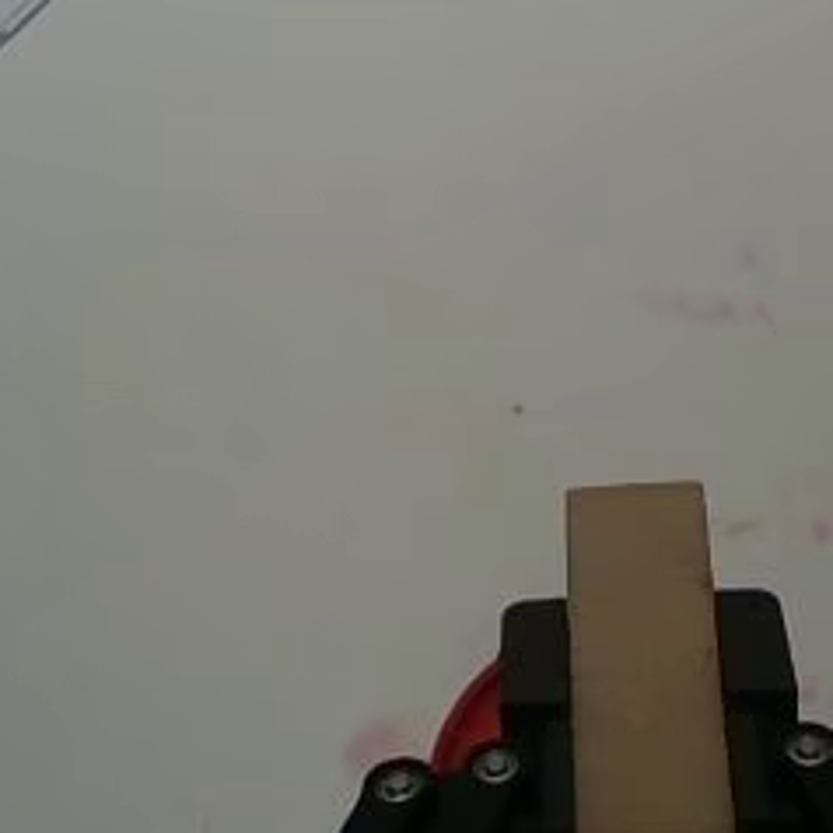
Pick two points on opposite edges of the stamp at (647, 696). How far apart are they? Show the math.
Real size: about 1.6 cm
Edge pixels: (573, 700), (720, 693)
Size in the image = sqrt((720 - 573)^2 + (700 - 693)^2) = 147 px
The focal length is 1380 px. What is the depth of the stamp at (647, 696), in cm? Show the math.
Depth = focal length * real size / size in the image = 1380 * 1.6 / 147 = 15.0 cm
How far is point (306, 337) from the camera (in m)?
0.273
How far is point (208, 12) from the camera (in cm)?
32.2
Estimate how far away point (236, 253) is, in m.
0.283
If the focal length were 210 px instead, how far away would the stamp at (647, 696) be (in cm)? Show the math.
Depth = focal length * real size / size in the image = 210 * 1.6 / 147 = 2.3 cm
